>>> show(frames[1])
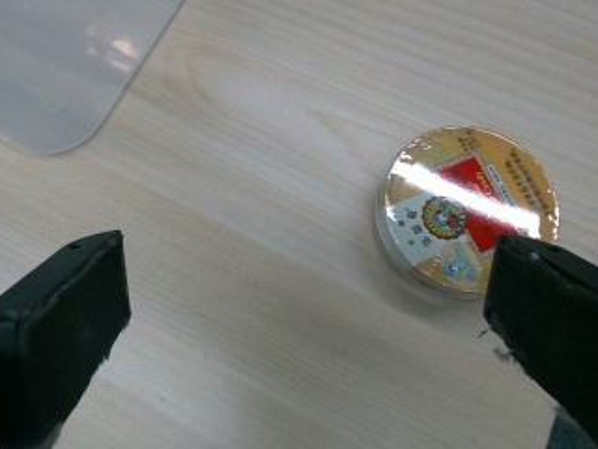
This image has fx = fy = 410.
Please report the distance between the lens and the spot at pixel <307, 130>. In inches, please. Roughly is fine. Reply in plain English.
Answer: The distance between the lens and the spot at pixel <307, 130> is 8 inches.
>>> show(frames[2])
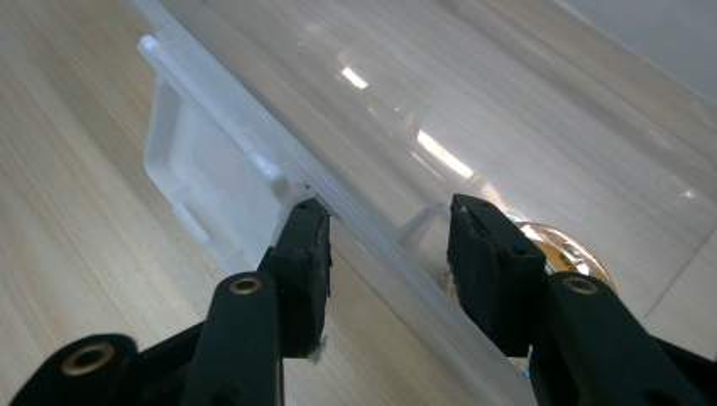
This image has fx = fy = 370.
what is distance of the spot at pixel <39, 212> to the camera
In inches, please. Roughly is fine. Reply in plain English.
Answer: Relative to the camera, the spot at pixel <39, 212> sits at a depth of 8 inches.
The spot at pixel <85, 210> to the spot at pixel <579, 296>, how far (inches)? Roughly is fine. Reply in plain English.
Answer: As the crow flies, the spot at pixel <85, 210> to the spot at pixel <579, 296> is 9 inches.
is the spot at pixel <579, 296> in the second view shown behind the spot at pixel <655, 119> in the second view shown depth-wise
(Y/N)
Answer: N
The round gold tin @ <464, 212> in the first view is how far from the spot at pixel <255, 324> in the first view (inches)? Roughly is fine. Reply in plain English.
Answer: distance from the spot at pixel <255, 324> in the first view to the round gold tin @ <464, 212> in the first view is roughly 4 inches
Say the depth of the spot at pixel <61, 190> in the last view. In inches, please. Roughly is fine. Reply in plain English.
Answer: The spot at pixel <61, 190> in the last view lies at roughly 8 inches from the camera.
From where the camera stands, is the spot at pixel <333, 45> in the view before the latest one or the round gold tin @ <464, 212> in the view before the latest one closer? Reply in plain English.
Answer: Of the spot at pixel <333, 45> in the view before the latest one and the round gold tin @ <464, 212> in the view before the latest one, the shallower in depth is the round gold tin @ <464, 212> in the view before the latest one.
